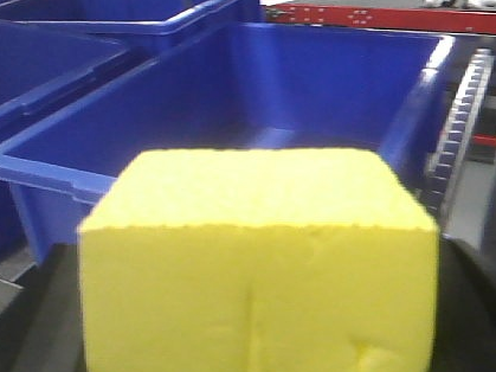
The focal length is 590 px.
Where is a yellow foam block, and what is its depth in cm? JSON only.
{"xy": [257, 261], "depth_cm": 7.8}
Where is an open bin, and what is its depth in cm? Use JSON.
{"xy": [281, 88], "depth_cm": 97.5}
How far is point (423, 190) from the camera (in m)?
0.702
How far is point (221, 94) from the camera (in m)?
0.987
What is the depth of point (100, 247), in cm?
7.8
